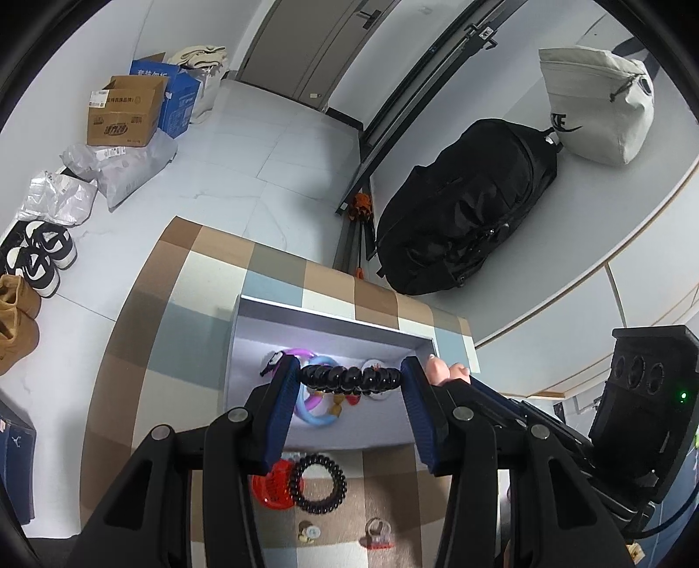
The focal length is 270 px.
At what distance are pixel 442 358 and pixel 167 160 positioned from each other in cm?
111.6

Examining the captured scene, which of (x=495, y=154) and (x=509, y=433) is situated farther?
(x=495, y=154)

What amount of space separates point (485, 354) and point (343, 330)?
486mm

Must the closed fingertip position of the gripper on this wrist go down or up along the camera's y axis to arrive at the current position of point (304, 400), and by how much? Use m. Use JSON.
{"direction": "down", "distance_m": 0.049}

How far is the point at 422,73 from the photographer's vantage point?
1382 millimetres

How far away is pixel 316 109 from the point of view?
6.386 feet

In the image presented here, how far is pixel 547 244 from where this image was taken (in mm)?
400

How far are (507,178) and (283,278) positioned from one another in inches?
15.78

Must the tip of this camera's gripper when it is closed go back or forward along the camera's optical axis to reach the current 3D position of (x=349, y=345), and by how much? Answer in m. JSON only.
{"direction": "forward", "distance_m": 0.114}

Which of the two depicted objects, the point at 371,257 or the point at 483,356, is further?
the point at 371,257

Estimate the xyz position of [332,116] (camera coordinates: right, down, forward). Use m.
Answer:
(-0.142, -1.614, 2.010)

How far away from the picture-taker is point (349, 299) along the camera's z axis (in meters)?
0.316

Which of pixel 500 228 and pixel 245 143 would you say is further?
pixel 245 143

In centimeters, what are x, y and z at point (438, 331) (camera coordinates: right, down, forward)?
(12.8, 4.9, 36.9)

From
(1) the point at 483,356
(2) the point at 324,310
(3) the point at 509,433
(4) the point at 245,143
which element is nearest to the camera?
(3) the point at 509,433

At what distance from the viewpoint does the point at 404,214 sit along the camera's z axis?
584mm

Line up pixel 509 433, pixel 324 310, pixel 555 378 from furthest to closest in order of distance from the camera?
pixel 555 378 → pixel 324 310 → pixel 509 433

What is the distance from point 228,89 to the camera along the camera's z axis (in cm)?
143.6

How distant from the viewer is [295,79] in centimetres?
170.1

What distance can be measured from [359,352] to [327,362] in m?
0.039

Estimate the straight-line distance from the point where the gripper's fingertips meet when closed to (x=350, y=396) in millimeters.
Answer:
124

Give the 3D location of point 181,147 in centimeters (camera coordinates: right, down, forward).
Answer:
(-74.4, -67.4, 89.3)

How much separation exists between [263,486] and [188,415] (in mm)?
76

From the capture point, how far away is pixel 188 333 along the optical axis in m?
0.196

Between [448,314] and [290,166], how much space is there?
114.6 centimetres

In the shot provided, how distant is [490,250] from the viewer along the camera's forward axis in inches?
19.13

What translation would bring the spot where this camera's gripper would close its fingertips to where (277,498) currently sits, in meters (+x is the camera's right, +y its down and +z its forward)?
(-0.052, 0.114, 0.023)
